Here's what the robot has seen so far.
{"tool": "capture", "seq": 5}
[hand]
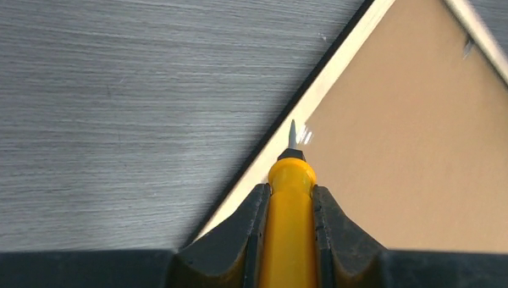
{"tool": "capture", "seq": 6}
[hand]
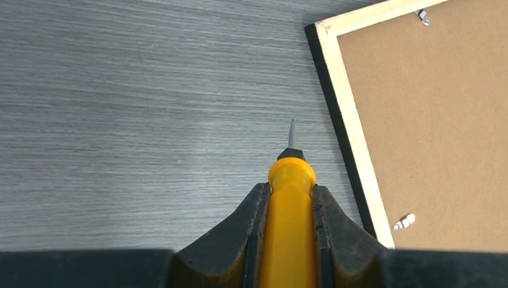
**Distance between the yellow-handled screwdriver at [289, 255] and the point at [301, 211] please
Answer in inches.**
Just about 0.8 inches.

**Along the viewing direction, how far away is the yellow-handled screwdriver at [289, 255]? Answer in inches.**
Maybe 3.8 inches.

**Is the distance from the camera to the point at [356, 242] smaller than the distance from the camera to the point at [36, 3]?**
yes

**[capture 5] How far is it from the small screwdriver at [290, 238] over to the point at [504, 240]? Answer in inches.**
Around 16.3 inches.

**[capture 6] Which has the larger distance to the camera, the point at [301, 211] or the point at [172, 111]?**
The point at [172, 111] is the more distant one.

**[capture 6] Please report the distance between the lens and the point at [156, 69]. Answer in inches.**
It's about 10.7 inches away.

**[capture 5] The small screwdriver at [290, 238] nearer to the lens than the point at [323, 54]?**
yes

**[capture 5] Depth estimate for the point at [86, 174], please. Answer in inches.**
The depth is 10.6 inches.

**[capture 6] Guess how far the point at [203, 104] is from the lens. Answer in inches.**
About 11.2 inches from the camera.

